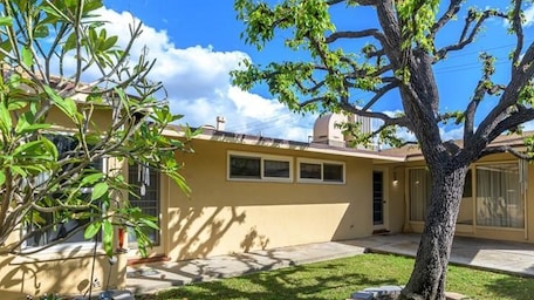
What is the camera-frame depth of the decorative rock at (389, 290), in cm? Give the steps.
Edges: (377, 290), (402, 288)
Actual size across the line of sight ~ 36.5 cm
Size in pixels = sqrt((402 - 377)**2 + (290 - 288)**2) = 25 px
Focal length ~ 360 px
Depth = focal length * actual size / size in pixels = 360 * 36.5 / 25 = 525.6 cm
